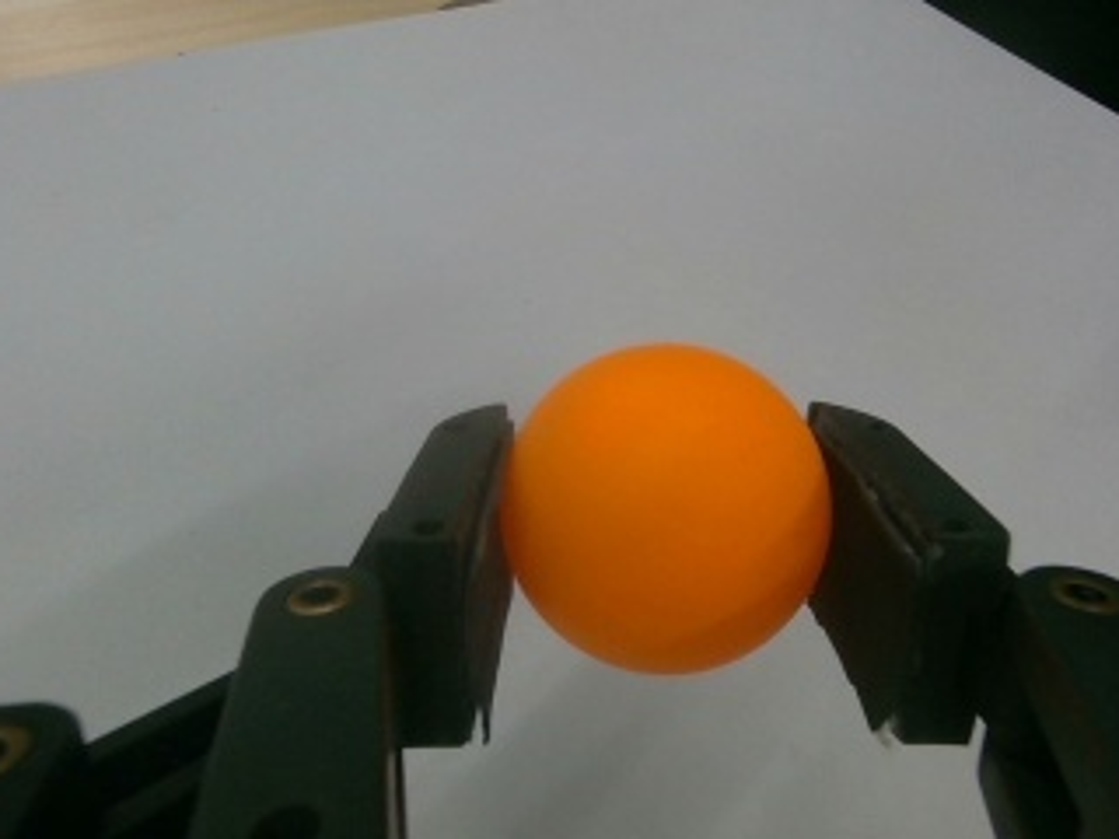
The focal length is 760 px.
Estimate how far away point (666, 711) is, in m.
0.16
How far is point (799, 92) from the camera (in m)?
0.34
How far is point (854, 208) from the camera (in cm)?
29.6
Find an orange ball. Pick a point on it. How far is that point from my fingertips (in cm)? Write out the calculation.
Where the fingertips would meet: pixel (649, 470), depth ≈ 11.4 cm
Orange ball: pixel (669, 487), depth ≈ 6.8 cm
Forward = object depth − fingertip depth = 6.8 − 11.4 = -4.6 cm
Right of the fingertips ≈ -0.2 cm
Down from the fingertips ≈ -0.1 cm
Distance = √(forward² + right² + down²) = √((-4.6)² + (-0.2)² + (-0.1)²) = 4.6 cm
